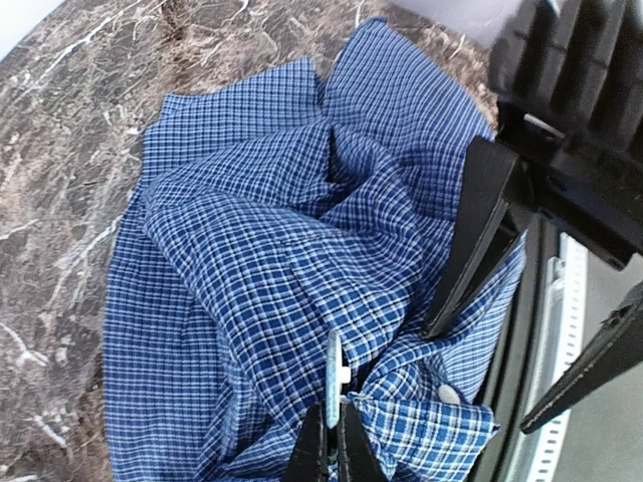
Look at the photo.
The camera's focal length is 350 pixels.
In this photo, of the point at (x=164, y=59) and the point at (x=561, y=150), the one closer to the camera is the point at (x=561, y=150).
The camera is separated from the point at (x=96, y=386) by 22.4 cm.
Measured point to point, the point at (x=216, y=170) and the point at (x=271, y=297) are 12.9 cm apart.
The point at (x=271, y=297) is at a depth of 14.0 cm.
The distance from the camera to the point at (x=106, y=241) is 26.6 cm.
From the viewpoint of this photo, the point at (x=216, y=170) is 23.3 cm away.
The real-world distance between the point at (x=83, y=73) and the point at (x=96, y=386) is approximately 35.2 cm.
Judging by eye, the point at (x=83, y=73) is 32.1 cm from the camera.
